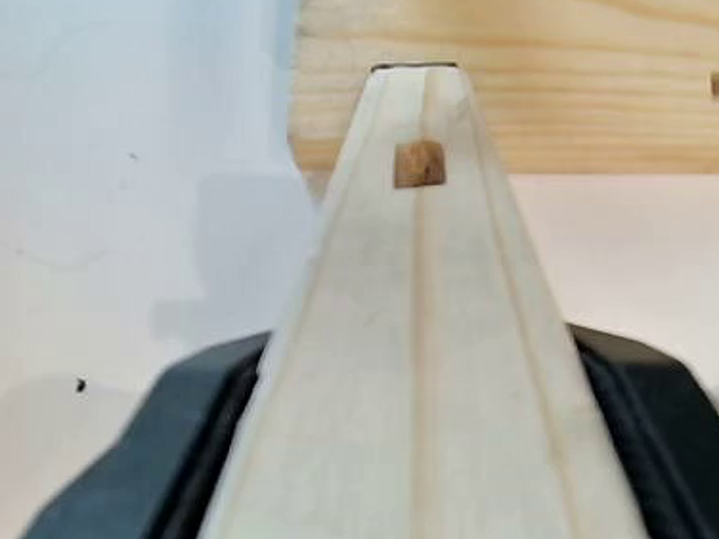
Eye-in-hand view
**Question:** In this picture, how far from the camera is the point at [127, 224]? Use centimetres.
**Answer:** It's 25.6 centimetres away.

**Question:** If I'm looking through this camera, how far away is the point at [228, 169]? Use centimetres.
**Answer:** Around 25.9 centimetres.

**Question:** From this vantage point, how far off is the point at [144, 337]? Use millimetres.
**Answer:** Looks like 244 millimetres.

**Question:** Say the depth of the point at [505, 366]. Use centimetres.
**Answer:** Roughly 6.6 centimetres from the viewpoint.

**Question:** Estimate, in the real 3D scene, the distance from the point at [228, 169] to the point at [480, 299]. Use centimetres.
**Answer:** My estimate is 20.3 centimetres.

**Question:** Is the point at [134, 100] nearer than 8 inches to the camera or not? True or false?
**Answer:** False.

